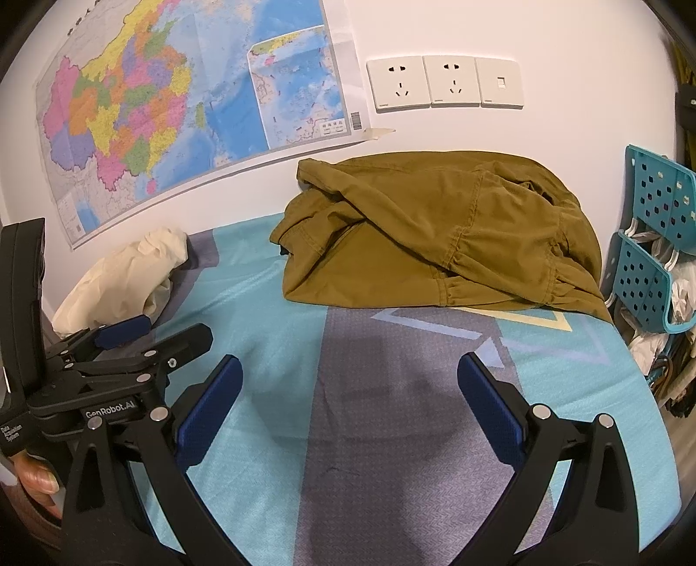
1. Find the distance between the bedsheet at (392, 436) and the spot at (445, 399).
5.6 cm
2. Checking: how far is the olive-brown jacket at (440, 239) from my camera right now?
29.9 cm
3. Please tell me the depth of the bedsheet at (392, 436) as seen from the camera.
19.5 cm
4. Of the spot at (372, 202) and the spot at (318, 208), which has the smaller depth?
the spot at (372, 202)
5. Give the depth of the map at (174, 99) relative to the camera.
35.6 cm
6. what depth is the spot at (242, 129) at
40.5 cm
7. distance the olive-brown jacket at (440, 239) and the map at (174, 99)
55.7 cm
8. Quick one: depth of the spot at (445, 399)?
21.0 cm
